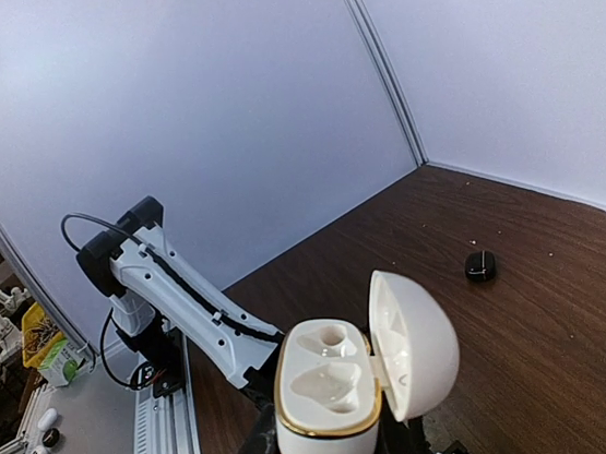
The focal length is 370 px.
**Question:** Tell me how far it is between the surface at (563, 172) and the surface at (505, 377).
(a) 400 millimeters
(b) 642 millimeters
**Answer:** (a)

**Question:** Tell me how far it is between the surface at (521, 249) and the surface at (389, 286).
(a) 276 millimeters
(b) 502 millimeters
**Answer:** (b)

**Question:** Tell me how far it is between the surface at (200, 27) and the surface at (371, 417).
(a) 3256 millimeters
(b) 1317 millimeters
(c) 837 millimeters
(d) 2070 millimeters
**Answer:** (c)

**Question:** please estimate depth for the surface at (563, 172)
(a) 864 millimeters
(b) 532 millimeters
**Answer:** (b)

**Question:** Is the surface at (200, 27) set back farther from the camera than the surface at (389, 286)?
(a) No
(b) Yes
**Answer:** (b)

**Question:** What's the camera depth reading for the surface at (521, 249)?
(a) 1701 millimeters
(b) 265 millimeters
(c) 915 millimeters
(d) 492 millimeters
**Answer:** (d)

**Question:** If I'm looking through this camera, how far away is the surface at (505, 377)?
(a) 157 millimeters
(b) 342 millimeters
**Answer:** (b)

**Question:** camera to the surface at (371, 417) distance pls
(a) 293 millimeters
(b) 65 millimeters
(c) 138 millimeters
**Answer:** (b)

